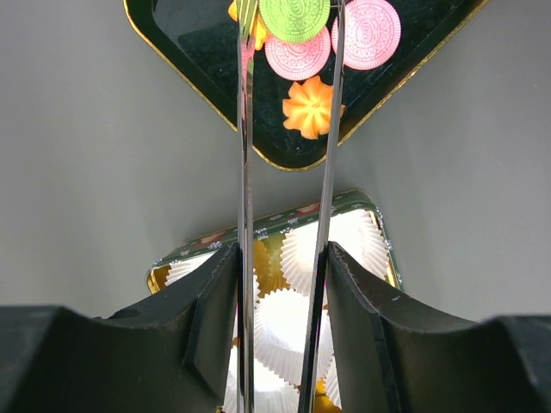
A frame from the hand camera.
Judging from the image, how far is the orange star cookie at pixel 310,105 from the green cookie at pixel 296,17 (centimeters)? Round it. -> 5
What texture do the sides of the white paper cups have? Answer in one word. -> Pleated
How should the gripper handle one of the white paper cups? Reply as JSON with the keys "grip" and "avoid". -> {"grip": "pinch the rim lightly", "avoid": "squeezing hard enough to crush the paper"}
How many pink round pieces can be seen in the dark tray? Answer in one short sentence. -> There are two pink round pieces.
